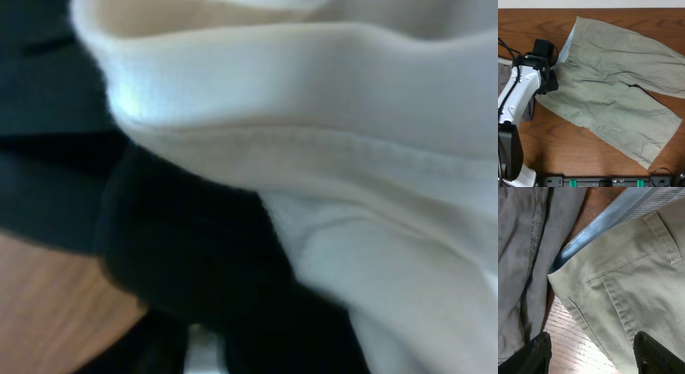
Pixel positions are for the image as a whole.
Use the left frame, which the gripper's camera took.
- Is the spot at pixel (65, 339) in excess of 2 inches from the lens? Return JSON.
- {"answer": true}
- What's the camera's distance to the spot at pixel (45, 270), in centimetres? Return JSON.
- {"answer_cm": 14.8}
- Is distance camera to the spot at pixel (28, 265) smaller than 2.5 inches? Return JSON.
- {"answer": false}
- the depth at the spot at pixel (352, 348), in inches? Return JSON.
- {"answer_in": 2.7}
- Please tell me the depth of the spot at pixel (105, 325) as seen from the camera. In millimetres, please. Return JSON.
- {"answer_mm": 138}
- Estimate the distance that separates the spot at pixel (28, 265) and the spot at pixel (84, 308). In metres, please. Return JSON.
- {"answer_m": 0.035}
